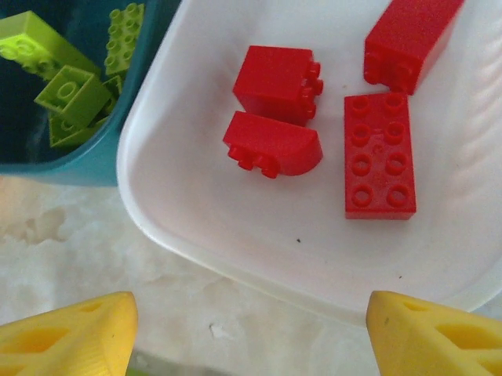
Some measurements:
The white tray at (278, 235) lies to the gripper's right.
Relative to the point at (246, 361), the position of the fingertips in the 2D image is higher.
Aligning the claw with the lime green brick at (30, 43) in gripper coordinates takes 14.8cm left and 7.3cm up.
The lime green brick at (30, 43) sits 23.0cm from the gripper's fingertips.
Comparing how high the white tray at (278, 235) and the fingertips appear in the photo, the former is higher.
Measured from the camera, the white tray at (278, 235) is 17.7cm away.
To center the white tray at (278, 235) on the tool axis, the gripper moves 1.5cm right and 2.7cm down.
